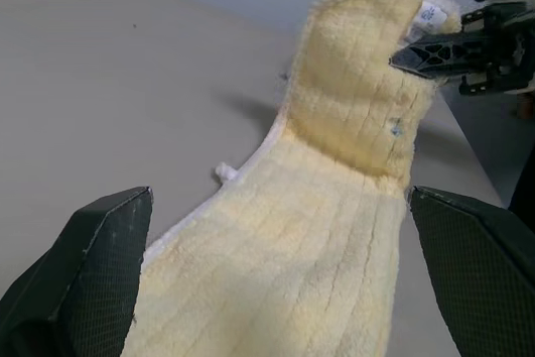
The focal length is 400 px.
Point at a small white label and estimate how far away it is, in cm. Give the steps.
Position in the image: (429, 18)
Edges: (413, 19), (436, 32)
Apparent size = sqrt((436 - 413)^2 + (32 - 19)^2) = 26 px
True size ≈ 1.9 cm
Distance from the camera = focal length * true size / apparent size = 400 * 1.9 / 26 = 29.2 cm
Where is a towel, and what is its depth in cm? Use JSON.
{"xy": [264, 308], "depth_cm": 16.9}
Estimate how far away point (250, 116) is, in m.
0.36
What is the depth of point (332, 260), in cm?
21.1
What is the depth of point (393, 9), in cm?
27.6
